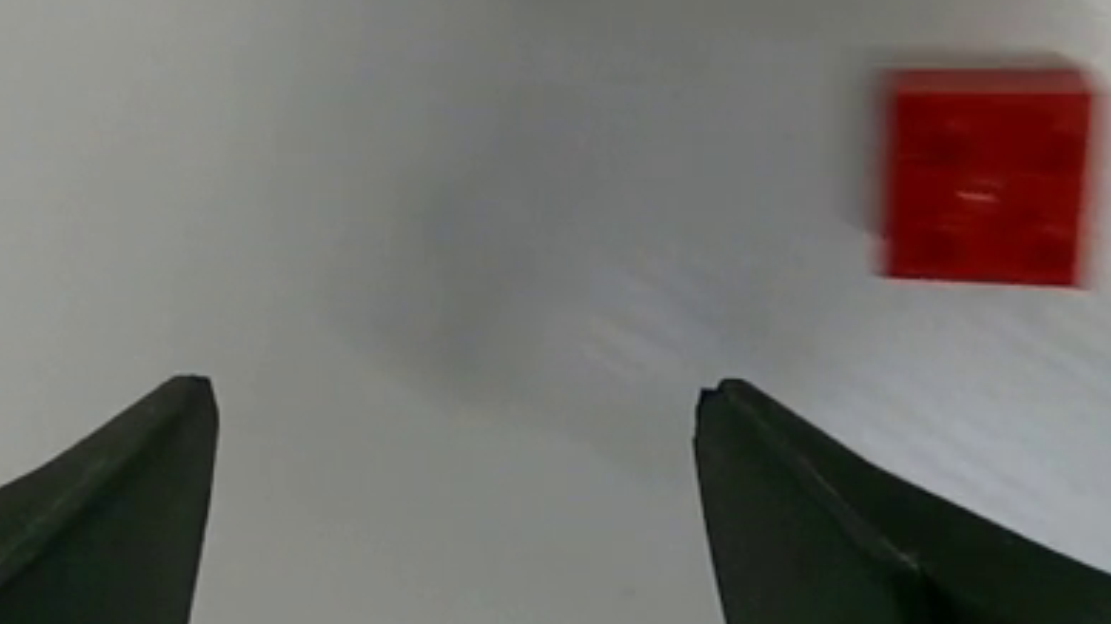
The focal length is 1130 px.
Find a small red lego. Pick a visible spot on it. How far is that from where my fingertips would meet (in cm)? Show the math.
Where the fingertips would meet: pixel (452, 399), depth ≈ 14.9 cm
Small red lego: pixel (987, 149), depth ≈ 17.0 cm
Ahead = object depth − fingertip depth = 17.0 − 14.9 = 2.1 cm
Right of the fingertips ≈ 8.1 cm
Down from the fingertips ≈ -3.5 cm
Total distance = √(ahead² + right² + down²) = √(2.1² + 8.1² + (-3.5)²) = 9.1 cm
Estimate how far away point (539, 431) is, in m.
0.24
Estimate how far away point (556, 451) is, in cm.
23.7
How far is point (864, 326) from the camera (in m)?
0.20
